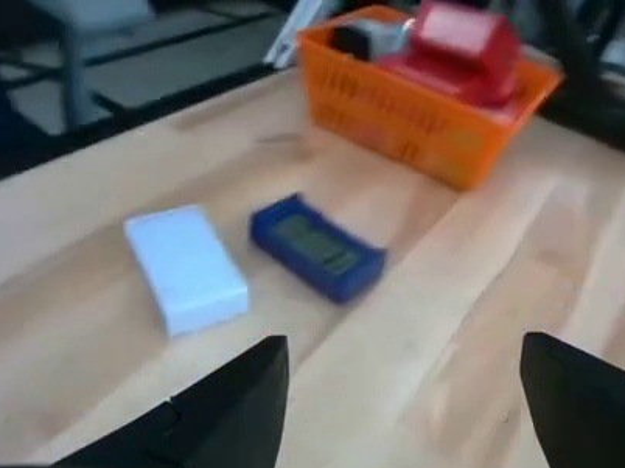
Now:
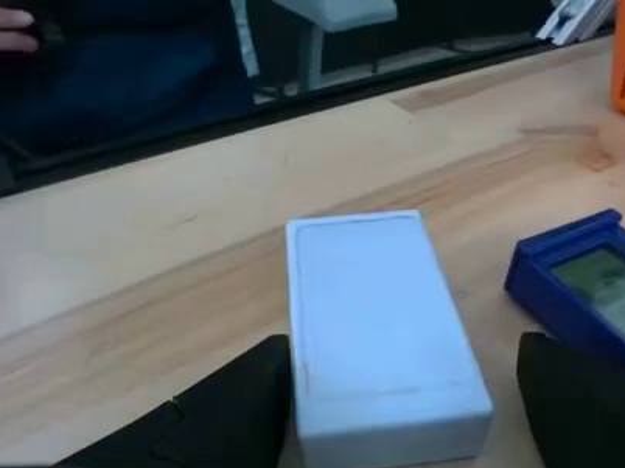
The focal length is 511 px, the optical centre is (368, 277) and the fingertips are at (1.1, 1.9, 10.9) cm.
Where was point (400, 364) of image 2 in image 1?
[204, 278]
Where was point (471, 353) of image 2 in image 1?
[236, 268]
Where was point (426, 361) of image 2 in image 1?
[216, 275]
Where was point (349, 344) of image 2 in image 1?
[177, 274]
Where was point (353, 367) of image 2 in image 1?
[182, 283]
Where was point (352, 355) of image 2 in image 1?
[180, 278]
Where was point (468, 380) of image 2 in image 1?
[235, 279]
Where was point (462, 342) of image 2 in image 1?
[230, 264]
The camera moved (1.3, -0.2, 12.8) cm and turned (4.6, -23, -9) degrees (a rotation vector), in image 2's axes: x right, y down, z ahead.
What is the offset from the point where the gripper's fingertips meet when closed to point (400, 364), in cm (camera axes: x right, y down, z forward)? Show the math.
Match in image 1: (204, 278)
Lens distortion: small
Corrected for the turn = (204, 278) rotated by (-4.6, 23, 9) degrees = (412, 310)
Shift in y = 310 - 364 = -54 px
Pixels from centre = 310 - 277 = 33 px
Depth = (focal length · move down - pixels from centre · move ahead) / shift = (511 · (-0.2) - 33 · 12.8) / (-54) = (-102.2 - 422.4) / (-54) = -524.6 / (-54) = 9.7 cm
Right of the camera = (x - centre x) · depth / focal length = (400 - 368) · 9.7 / 511 = 0.6 cm
Down from the camera = (y - centre y) · depth / focal length = (364 - 277) · 9.7 / 511 = 1.7 cm
Offset = (right, down, depth) - fingertips = (0.6, 1.7, 9.7) - (1.1, 1.9, 10.9) = (-0.5, -0.2, -1.2) cm
Between the fingers? yes
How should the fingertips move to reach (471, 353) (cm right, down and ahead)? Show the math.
Match in image 1: (236, 268)
Lens distortion: small
Corrected for the turn = (236, 268) rotated by (-4.6, 23, 9) degrees = (443, 305)
Shift in y = 305 - 353 = -48 px
Pixels from centre = 305 - 277 = 28 px
Depth = (focal length · move down - pixels from centre · move ahead) / shift = (511 · (-0.2) - 28 · 12.8) / (-48) = (-102.2 - 358.4) / (-48) = -460.6 / (-48) = 9.6 cm
Right of the camera = (x - centre x) · depth / focal length = (471 - 368) · 9.6 / 511 = 1.9 cm
Down from the camera = (y - centre y) · depth / focal length = (353 - 277) · 9.6 / 511 = 1.4 cm
Offset = (right, down, depth) - fingertips = (1.9, 1.4, 9.6) - (1.1, 1.9, 10.9) = (0.8, -0.5, -1.3) cm
Between the fingers? yes
